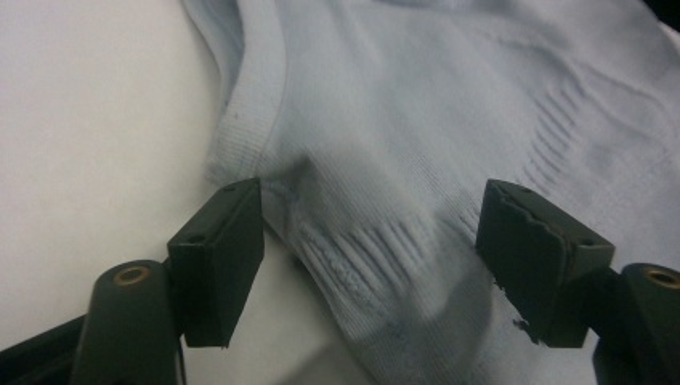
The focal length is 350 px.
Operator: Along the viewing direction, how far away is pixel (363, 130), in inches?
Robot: 5.3 in
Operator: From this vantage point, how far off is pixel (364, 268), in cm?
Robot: 9.9 cm
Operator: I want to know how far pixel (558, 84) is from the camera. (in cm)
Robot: 18.6 cm
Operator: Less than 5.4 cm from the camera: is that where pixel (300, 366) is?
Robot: nope
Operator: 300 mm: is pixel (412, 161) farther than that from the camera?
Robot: nope
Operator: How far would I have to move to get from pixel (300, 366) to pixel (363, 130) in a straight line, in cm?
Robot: 8.5 cm
